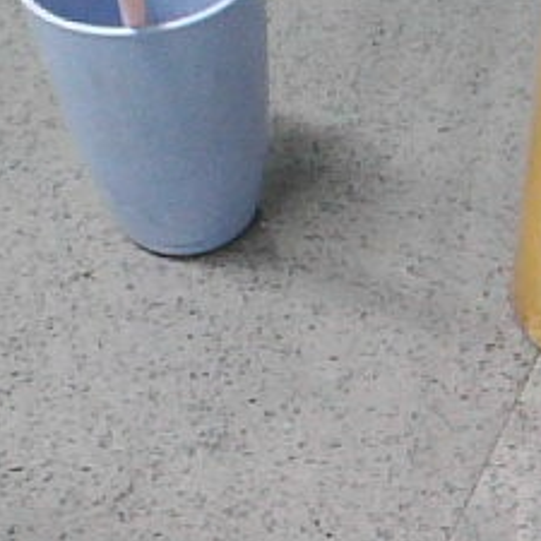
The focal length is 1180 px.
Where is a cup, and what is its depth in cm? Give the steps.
Position in the image: (164, 99)
Endpoints: (52, 78), (266, 70)
Apparent span = √((266 - 52)² + (78 - 70)²) = 214 px
True span ≈ 6.9 cm
Distance from the camera = focal length × true span / apparent span = 1180 × 6.9 / 214 = 38.0 cm
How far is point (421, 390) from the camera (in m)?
0.399
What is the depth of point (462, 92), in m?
0.500
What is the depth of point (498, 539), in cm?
36.2
